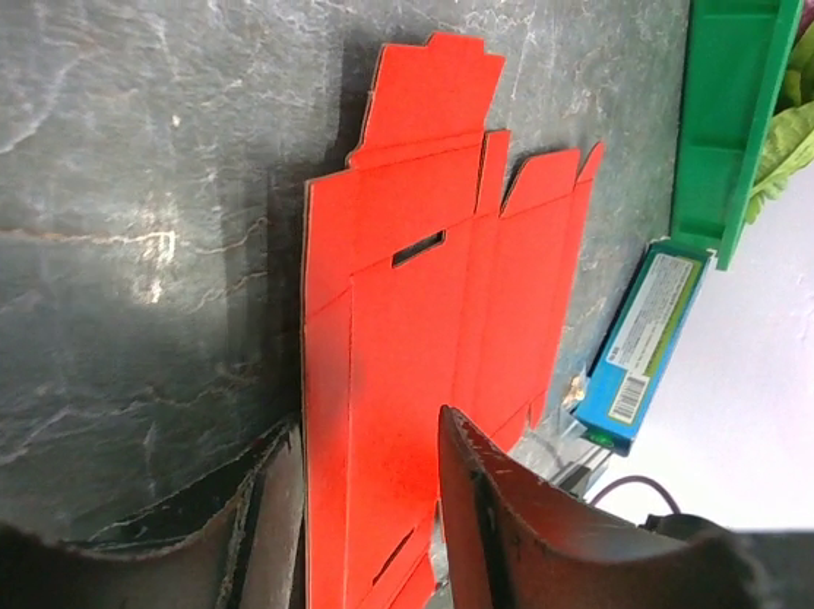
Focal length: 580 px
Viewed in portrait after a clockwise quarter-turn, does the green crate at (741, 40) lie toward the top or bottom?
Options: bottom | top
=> bottom
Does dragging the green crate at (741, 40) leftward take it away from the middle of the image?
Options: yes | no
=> no
